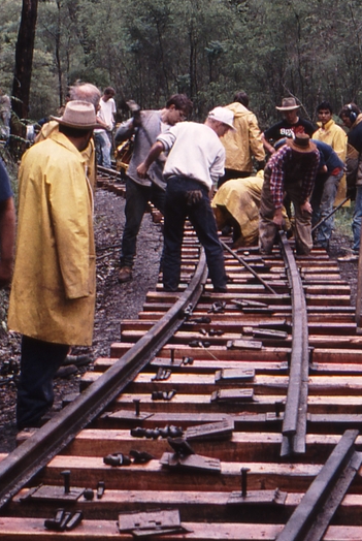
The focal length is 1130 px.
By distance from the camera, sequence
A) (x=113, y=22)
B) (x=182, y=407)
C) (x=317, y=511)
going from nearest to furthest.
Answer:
(x=317, y=511) → (x=182, y=407) → (x=113, y=22)

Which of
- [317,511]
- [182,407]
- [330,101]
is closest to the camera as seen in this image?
[317,511]

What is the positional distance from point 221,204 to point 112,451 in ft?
26.3

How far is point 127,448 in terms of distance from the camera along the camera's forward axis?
557cm

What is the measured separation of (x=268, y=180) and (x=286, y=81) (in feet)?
44.4

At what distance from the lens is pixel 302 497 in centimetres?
458

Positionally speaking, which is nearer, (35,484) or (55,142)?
(35,484)

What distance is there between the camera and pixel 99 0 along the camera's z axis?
3329 centimetres

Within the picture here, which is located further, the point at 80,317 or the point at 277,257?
the point at 277,257

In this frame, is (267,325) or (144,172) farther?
(144,172)

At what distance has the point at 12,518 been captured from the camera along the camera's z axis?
15.3 ft

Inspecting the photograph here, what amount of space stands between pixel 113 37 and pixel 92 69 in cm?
156

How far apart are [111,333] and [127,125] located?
3915mm

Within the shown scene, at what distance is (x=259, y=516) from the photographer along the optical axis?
4.62 m

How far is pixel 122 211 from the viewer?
849 inches

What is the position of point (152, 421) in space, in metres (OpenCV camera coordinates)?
(-0.15, 0.78, 5.95)

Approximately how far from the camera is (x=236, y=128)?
1505 centimetres

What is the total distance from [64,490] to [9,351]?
5.11 metres

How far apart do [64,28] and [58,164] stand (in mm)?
28841

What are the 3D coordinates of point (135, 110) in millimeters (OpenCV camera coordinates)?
(-517, -1811, 12772)

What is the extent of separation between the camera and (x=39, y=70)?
32.5 metres

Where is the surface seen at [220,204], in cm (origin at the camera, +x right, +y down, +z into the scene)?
(47, -78, 1338)

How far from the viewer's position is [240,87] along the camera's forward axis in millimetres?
27198
